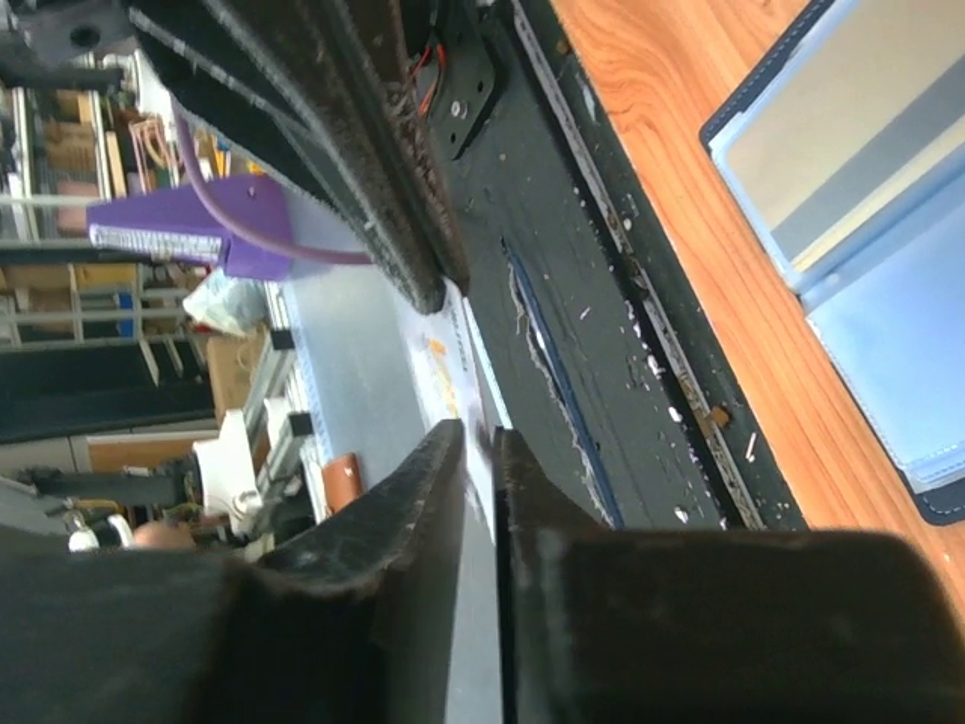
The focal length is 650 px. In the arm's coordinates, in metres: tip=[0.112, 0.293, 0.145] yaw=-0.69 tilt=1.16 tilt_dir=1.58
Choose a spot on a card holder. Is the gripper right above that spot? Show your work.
Card holder: at (934, 166)
Spot straight below the gripper: (809, 387)
Offset right in the picture: about 0.042 m
Offset up in the picture: about 0.066 m
Picture right, in the arm's axes = (cos(yaw), sin(yaw)) = (cos(-0.69), sin(-0.69)) = (0.771, -0.637)
Picture up, in the arm's axes = (-sin(yaw), cos(yaw)) = (0.637, 0.771)
Move = offset right * picture right + offset up * picture up = 0.042 * (0.771, -0.637) + 0.066 * (0.637, 0.771) = (0.074, 0.024) m
Goal = tip + move = (0.112, 0.293) + (0.074, 0.024) = (0.186, 0.317) m
Distance to move = sqrt(0.074^2 + 0.024^2) = 0.078 m
Lined up (within 0.02 m)? 0.078 >= 0.02, so no
